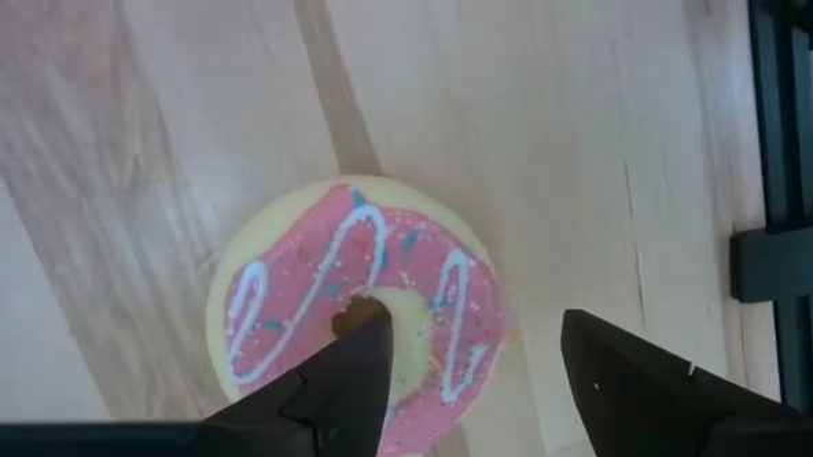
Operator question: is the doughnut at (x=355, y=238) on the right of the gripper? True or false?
False.
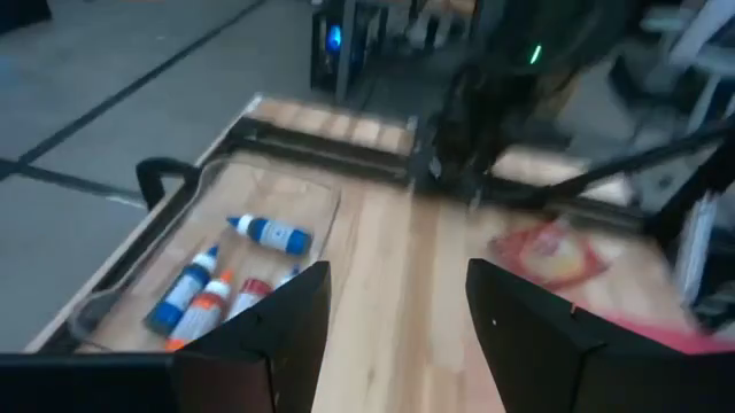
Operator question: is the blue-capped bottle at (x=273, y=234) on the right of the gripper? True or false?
False.
